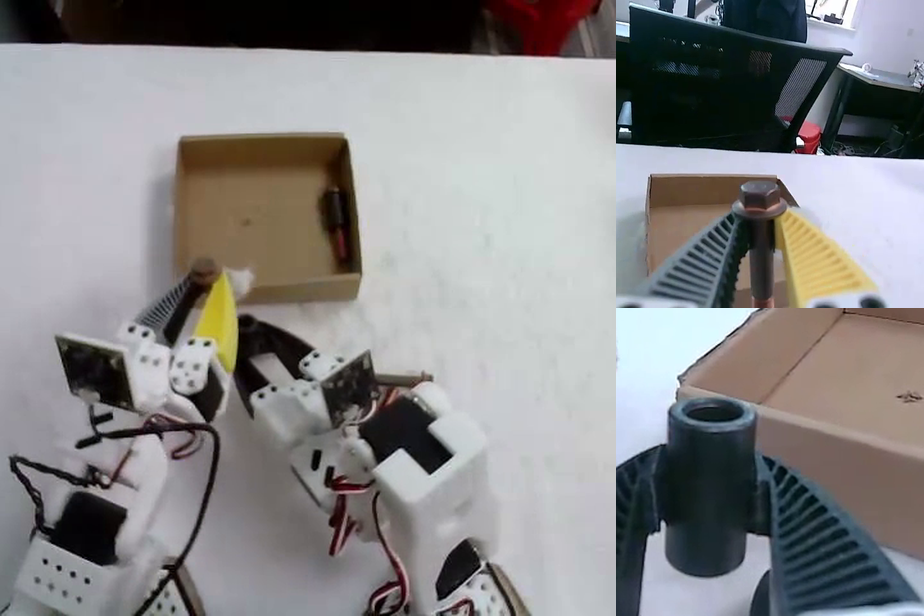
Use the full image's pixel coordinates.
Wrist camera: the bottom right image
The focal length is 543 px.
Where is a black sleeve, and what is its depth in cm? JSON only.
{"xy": [711, 462], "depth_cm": 11.3}
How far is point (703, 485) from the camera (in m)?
0.11
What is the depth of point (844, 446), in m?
0.17
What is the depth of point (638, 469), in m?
0.12
